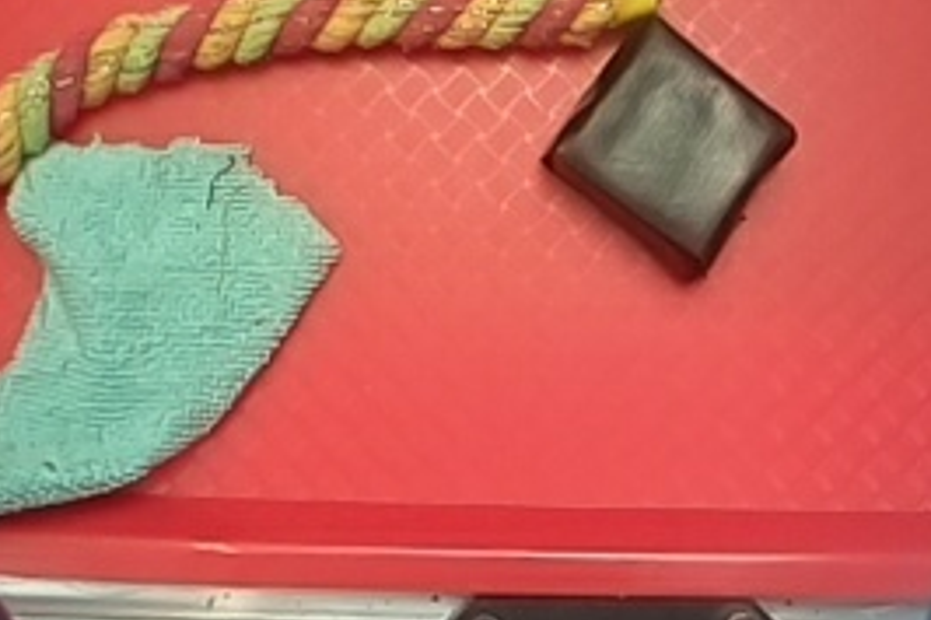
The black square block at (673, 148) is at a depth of 27 cm.
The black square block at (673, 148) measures 4 cm across.
